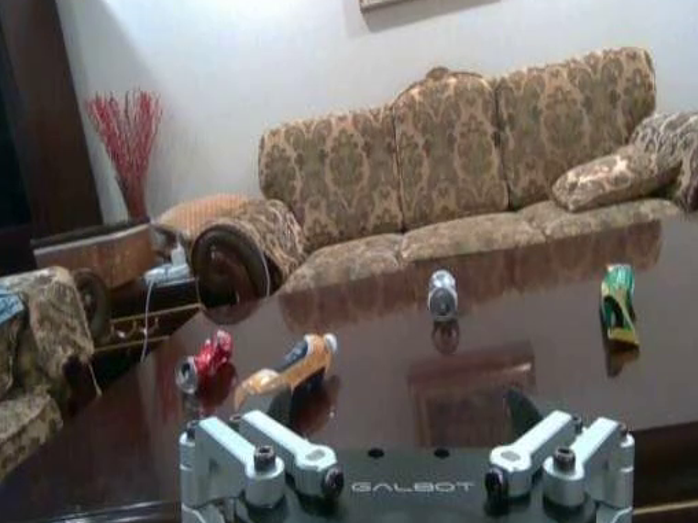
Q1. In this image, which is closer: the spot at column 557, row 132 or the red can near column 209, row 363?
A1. The red can near column 209, row 363

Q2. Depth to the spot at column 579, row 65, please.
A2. 2.12m

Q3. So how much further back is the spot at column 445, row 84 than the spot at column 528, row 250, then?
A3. 1.04m

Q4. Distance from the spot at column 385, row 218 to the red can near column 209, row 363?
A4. 1.50m

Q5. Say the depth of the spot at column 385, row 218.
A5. 2.28m

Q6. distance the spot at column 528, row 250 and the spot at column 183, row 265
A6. 1.50m

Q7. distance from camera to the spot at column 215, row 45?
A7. 2.64m

